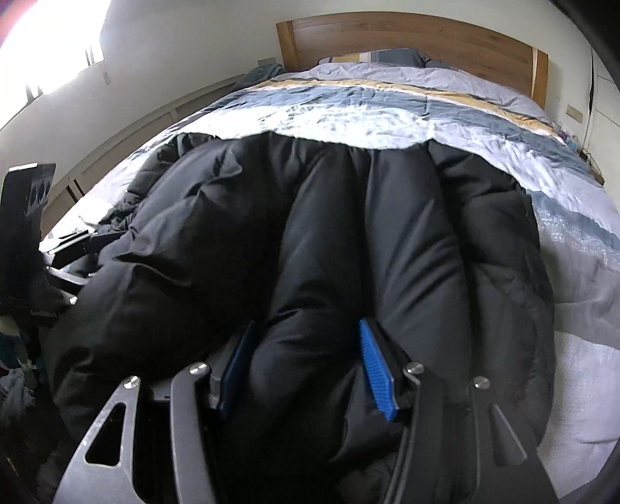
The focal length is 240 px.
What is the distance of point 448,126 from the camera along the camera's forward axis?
0.43 meters

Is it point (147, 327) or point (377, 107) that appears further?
point (377, 107)

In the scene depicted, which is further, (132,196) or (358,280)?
(132,196)

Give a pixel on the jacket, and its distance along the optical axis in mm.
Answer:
(349,233), 128 mm

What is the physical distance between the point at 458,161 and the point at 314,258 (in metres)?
0.17

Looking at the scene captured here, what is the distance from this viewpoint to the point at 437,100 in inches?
25.06

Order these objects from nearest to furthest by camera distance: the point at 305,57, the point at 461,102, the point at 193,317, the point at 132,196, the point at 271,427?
the point at 271,427, the point at 193,317, the point at 132,196, the point at 461,102, the point at 305,57

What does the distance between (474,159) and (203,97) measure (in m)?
1.86

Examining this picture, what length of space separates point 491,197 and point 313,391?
0.585ft

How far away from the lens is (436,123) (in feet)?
1.47

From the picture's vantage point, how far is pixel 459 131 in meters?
0.41

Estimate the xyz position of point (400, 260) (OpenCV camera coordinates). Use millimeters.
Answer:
(48, 0, 115)

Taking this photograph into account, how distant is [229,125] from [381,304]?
685 mm

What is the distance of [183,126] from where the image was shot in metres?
0.75

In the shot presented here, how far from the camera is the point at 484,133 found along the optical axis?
0.41 meters

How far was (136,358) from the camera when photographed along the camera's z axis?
79 mm

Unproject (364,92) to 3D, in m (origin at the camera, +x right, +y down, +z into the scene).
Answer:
(0.208, -0.605, 0.686)

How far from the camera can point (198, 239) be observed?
112 millimetres
